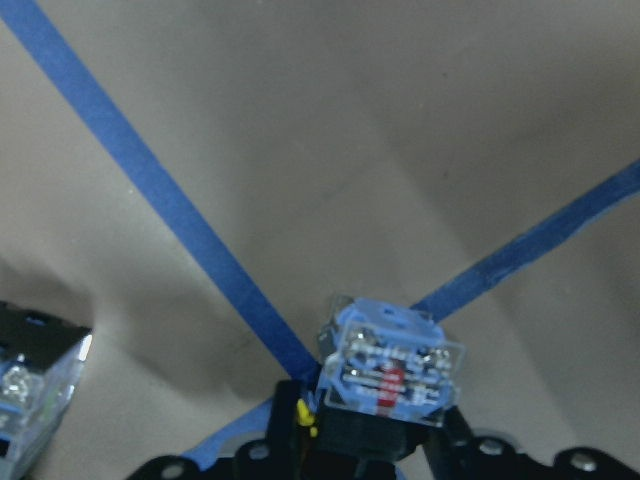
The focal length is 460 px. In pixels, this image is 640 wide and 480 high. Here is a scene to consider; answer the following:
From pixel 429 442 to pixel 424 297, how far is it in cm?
4.6

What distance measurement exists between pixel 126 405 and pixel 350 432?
0.080m

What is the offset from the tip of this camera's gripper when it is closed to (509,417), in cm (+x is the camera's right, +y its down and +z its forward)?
(5.4, 0.5, 0.5)

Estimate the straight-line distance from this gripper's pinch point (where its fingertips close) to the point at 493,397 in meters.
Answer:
0.047

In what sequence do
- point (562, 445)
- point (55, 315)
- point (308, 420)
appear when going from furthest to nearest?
point (562, 445) → point (55, 315) → point (308, 420)

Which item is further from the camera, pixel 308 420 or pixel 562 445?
pixel 562 445

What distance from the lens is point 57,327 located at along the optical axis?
13.7 cm

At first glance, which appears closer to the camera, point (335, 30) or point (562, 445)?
point (335, 30)

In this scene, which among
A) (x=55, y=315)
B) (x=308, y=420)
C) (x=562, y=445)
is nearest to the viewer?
(x=308, y=420)

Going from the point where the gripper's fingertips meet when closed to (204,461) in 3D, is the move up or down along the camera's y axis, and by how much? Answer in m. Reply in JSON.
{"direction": "down", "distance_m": 0.019}

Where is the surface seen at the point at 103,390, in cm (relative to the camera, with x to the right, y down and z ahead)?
(-7.2, 4.9, 15.2)

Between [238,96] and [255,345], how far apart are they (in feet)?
0.256

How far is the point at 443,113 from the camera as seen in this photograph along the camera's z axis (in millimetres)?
138

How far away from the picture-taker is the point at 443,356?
0.406ft

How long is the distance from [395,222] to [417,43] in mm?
52

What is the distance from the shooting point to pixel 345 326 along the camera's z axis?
12.2 cm

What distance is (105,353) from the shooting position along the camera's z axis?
0.149 meters

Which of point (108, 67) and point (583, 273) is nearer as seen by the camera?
point (108, 67)

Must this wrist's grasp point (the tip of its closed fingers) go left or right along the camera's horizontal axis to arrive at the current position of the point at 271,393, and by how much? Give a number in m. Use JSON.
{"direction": "left", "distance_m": 0.030}

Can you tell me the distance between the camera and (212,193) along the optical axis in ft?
0.457

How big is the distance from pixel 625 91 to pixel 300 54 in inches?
3.88

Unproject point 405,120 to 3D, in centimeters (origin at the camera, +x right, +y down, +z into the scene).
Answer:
(2.5, -3.6, 13.8)

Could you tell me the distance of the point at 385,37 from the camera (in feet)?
0.432

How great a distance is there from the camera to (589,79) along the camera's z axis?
13.8 centimetres

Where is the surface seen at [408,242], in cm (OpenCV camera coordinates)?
(2.7, 0.0, 14.7)

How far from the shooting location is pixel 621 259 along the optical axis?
0.153 metres

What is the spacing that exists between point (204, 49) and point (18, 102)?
0.178 feet
